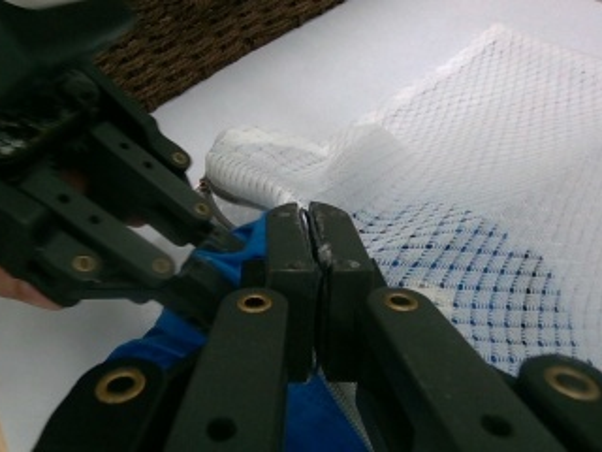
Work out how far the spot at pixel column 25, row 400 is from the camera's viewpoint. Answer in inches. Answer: 7.9 inches
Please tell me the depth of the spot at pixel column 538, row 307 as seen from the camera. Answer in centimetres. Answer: 20.0 centimetres
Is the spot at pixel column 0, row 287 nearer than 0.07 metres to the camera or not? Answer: No
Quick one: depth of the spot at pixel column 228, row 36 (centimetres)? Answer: 32.7 centimetres
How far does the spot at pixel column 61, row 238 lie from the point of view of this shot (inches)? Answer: 4.4 inches
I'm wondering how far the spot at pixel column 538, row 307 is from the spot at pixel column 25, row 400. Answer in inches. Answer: 10.2 inches
